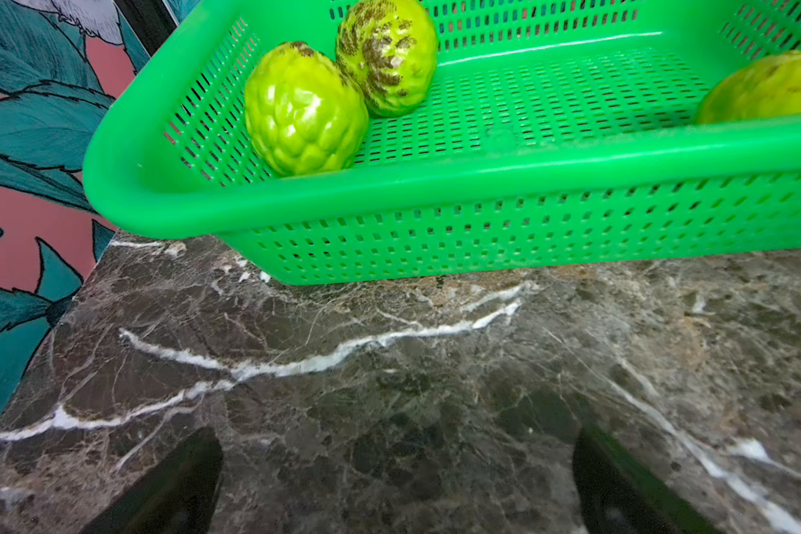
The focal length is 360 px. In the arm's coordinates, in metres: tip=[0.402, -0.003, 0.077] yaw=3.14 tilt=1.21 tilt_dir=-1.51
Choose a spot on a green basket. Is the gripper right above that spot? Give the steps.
Green basket: pixel (549, 161)
Going straight down, the gripper lands at: (423, 491)
Offset right in the image ≈ 0.053 m
Offset up in the image ≈ 0.063 m
Image right, in the arm's axes = (cos(yaw), sin(yaw)) = (cos(3.14), sin(3.14)) = (-1.000, 0.002)
Image up, in the arm's axes = (-sin(yaw), cos(yaw)) = (-0.002, -1.000)
Move = offset right * image right + offset up * image up = 0.053 * (-1.000, 0.002) + 0.063 * (-0.002, -1.000) = (-0.053, -0.063) m
Goal = tip + move = (0.402, -0.003) + (-0.053, -0.063) = (0.349, -0.066) m
Length of the move = sqrt((-0.053)^2 + (-0.063)^2) = 0.082 m
Lined up (within 0.02 m)? 0.082 >= 0.02, so no
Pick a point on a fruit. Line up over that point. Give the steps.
Fruit: pixel (307, 119)
Going straight down, the gripper lands at: (423, 491)
Offset right in the image ≈ -0.044 m
Offset up in the image ≈ 0.149 m
Image right, in the arm's axes = (cos(yaw), sin(yaw)) = (cos(3.14), sin(3.14)) = (-1.000, 0.002)
Image up, in the arm's axes = (-sin(yaw), cos(yaw)) = (-0.002, -1.000)
Move = offset right * image right + offset up * image up = -0.044 * (-1.000, 0.002) + 0.149 * (-0.002, -1.000) = (0.044, -0.149) m
Goal = tip + move = (0.402, -0.003) + (0.044, -0.149) = (0.446, -0.152) m
Length of the move = sqrt(0.044^2 + (-0.149)^2) = 0.155 m
Lined up to begin with (within 0.02 m)? 0.155 >= 0.02, so no
